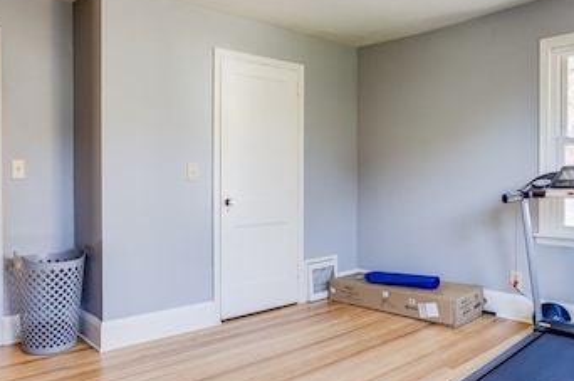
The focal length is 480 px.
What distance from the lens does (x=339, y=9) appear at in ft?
11.9

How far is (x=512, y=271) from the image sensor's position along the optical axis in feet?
12.1

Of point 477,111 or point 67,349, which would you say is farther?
point 477,111

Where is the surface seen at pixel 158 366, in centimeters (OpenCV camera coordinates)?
(-75, 102, 279)

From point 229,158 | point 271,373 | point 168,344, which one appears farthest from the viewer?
point 229,158

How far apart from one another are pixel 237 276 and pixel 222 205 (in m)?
0.58

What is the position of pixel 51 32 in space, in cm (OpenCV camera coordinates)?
(-163, -109, 335)

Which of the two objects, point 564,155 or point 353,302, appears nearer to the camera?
point 564,155

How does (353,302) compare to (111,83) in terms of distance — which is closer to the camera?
(111,83)

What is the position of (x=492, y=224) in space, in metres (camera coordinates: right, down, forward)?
(1.60, 0.26, 3.78)

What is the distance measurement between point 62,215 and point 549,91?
3556 mm

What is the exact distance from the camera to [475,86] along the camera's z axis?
387cm

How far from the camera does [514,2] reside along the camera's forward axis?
354 cm

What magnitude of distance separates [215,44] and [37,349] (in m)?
2.41

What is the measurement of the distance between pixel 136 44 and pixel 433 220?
8.94 feet

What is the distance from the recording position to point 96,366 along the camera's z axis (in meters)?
2.79

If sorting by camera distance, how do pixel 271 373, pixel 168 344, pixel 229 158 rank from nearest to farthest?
1. pixel 271 373
2. pixel 168 344
3. pixel 229 158

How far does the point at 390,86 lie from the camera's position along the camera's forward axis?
4.47 m

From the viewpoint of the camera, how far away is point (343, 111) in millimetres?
4646

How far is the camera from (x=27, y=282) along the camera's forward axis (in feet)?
9.63

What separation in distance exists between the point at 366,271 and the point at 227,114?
2.06m

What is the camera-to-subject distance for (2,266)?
124 inches

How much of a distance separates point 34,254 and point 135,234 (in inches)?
28.3
